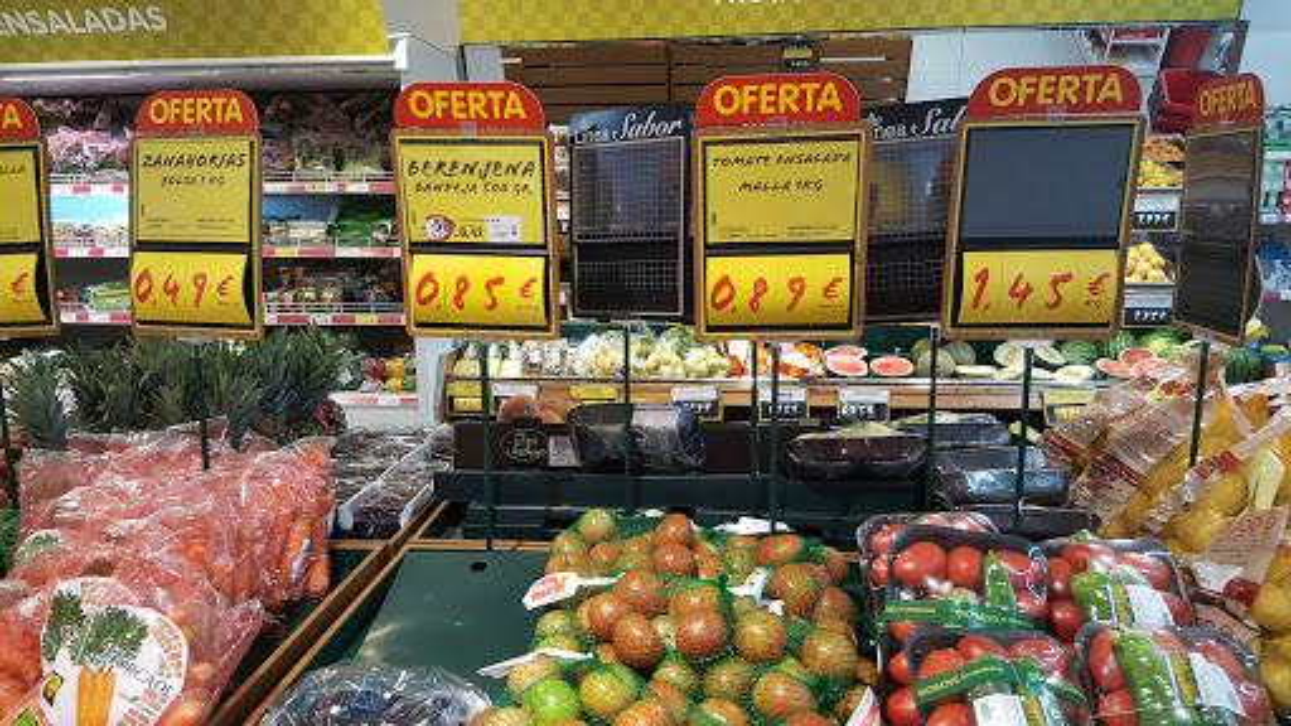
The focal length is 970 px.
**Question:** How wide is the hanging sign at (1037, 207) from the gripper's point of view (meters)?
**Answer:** I'd estimate 0.220 m.

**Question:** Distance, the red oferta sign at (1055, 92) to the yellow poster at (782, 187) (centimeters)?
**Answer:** Approximately 34.2 cm.

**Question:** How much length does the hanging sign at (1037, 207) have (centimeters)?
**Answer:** Around 33.3 cm long.

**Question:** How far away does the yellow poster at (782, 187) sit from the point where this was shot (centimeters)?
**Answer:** It's roughly 122.0 cm from the lens.

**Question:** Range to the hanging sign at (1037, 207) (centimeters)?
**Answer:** Its depth is about 118.0 cm.

